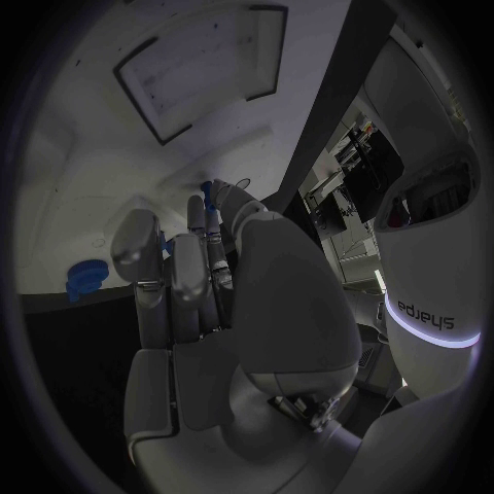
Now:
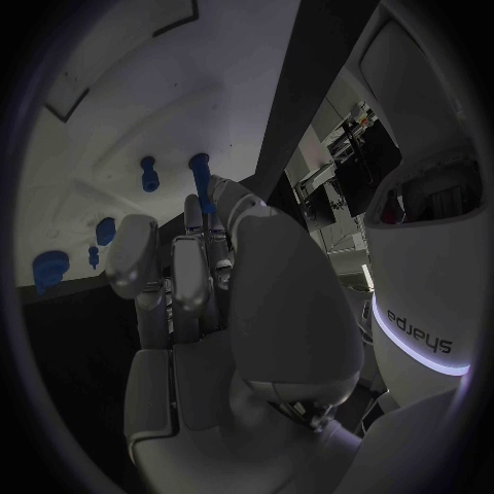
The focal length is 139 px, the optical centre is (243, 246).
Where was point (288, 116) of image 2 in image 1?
[309, 145]
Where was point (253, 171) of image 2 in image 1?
[276, 190]
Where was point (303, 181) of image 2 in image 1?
[312, 191]
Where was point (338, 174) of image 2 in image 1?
[346, 181]
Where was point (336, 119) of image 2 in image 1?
[342, 130]
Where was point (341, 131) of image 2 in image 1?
[347, 140]
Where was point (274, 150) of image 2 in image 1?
[295, 172]
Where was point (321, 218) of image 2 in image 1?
[332, 226]
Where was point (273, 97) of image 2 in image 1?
[300, 133]
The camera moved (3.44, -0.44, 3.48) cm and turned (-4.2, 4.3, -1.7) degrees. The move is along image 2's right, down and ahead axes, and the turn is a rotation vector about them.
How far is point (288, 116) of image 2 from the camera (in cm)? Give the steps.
Match in image 1: (309, 145)
Lens distortion: too large to triangulate
Depth by eye: about 13.5 cm
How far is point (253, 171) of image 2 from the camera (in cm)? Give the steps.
Match in image 1: (276, 190)
Lens distortion: too large to triangulate
Depth by eye: about 22.6 cm
